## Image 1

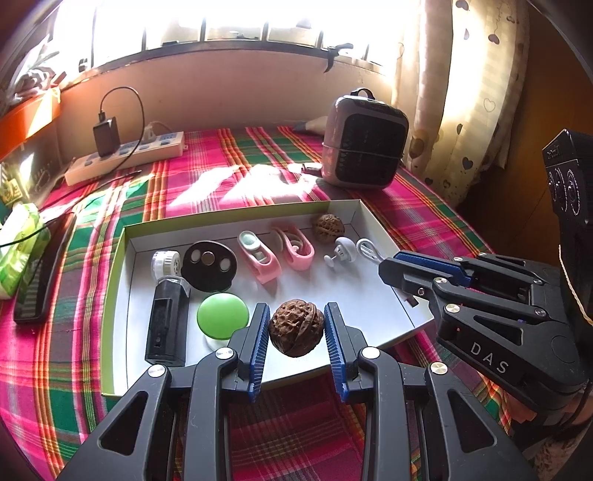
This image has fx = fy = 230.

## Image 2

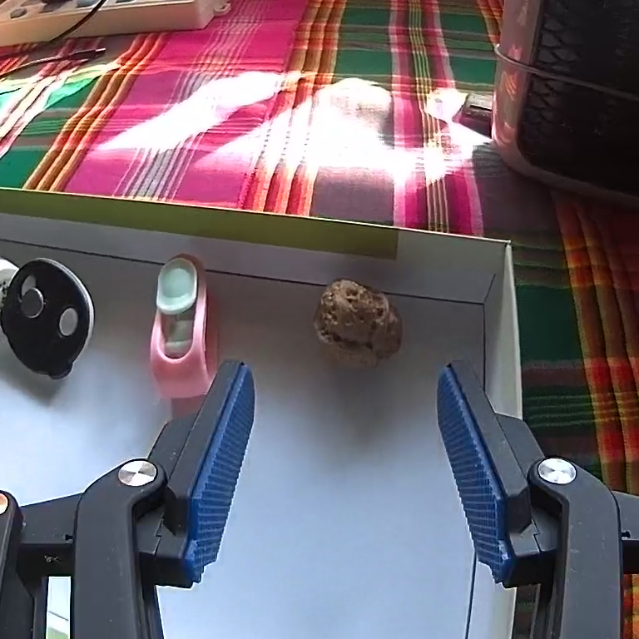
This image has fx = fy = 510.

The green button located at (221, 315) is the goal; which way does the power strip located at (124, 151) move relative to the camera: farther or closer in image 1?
closer
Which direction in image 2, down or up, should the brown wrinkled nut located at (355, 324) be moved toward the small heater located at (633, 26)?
up
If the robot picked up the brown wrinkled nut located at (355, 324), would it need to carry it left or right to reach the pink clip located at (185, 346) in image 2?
left
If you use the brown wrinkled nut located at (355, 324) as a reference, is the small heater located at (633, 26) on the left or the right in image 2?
right
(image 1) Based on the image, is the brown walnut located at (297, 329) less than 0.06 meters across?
Yes.
